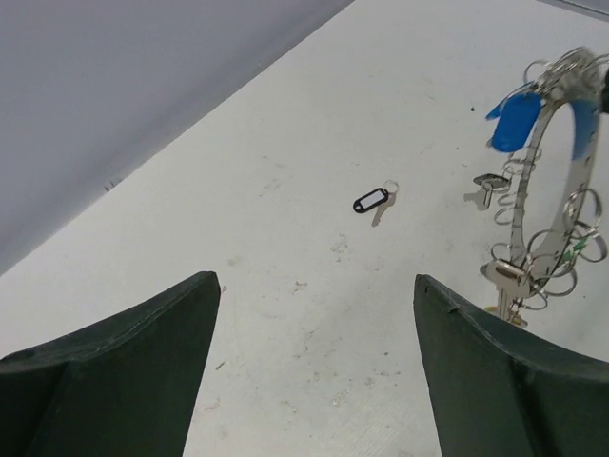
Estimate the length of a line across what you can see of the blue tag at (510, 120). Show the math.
True size ≈ 3.8 cm
Edges: (496, 150), (523, 93)
Size in the image = √((523 - 496)² + (150 - 93)²) = 63 px
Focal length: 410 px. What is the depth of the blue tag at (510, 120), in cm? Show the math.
Depth = focal length · true size / size in the image = 410 · 3.8 / 63 = 24.7 cm
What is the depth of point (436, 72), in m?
0.616
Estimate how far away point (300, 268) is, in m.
0.499
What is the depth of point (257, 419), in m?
0.422
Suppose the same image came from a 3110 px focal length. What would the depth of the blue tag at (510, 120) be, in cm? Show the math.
Depth = focal length · true size / size in the image = 3110 · 3.8 / 63 = 187.6 cm
